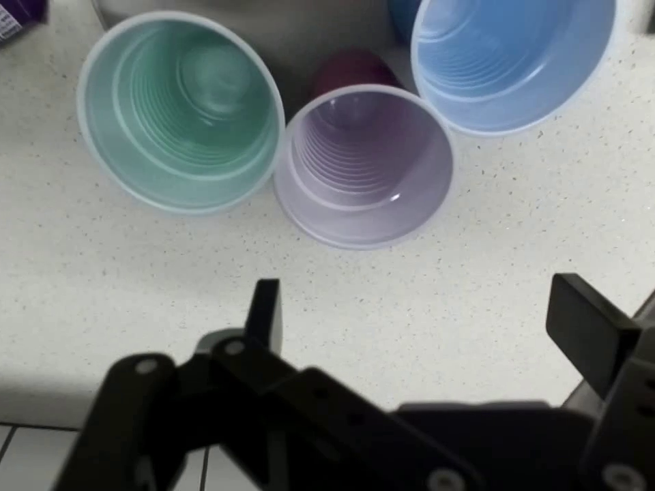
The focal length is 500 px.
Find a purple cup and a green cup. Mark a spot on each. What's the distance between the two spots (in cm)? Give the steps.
Purple cup: at (365, 164), depth ≈ 32.7 cm
Green cup: at (181, 112), depth ≈ 31.3 cm
Difference in the image plane ≈ 12.1 cm
Depth difference = 32.7 − 31.3 = 1.4 cm
Straight-line distance = √(difference in the image plane² + depth difference²) = √(12.1² + 1.4²) = 12.2 cm
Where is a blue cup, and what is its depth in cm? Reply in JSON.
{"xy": [512, 62], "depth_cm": 27.0}
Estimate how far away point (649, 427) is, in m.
0.08
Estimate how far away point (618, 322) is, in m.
0.12
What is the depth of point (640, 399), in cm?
8.4
